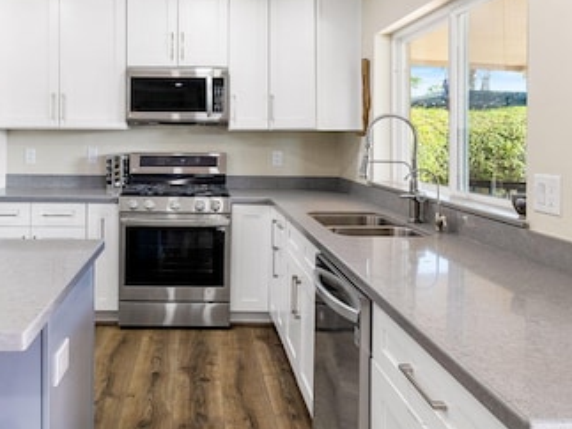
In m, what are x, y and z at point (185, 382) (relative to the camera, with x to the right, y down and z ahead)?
(-0.53, 0.85, 2.91)

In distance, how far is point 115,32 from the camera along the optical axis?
3.64 meters

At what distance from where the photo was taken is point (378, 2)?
3338 millimetres

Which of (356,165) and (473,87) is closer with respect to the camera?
(473,87)

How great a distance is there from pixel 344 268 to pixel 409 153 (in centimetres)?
178

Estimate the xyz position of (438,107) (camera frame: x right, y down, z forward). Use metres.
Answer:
(0.76, -0.55, 2.93)

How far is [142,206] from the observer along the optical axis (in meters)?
3.54

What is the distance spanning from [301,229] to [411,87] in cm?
132

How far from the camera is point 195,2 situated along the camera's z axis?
12.1 feet

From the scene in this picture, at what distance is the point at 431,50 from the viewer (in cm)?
300

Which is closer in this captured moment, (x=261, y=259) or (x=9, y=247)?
(x=9, y=247)

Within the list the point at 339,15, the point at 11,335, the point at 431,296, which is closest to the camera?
the point at 11,335

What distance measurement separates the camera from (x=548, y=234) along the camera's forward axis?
5.94 feet

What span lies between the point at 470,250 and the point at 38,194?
2.80 metres

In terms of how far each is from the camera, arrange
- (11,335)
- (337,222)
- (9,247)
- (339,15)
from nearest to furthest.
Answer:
(11,335), (9,247), (337,222), (339,15)

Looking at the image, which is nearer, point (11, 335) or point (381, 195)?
point (11, 335)

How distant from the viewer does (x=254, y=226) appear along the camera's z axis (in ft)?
12.2

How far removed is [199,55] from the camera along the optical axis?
148 inches

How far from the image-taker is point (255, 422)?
2.56 meters

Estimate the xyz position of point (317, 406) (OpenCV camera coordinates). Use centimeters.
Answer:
(10, 71, 222)

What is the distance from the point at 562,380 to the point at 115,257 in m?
3.07

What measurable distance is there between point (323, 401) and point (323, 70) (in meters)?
2.26

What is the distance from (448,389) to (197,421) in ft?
5.52
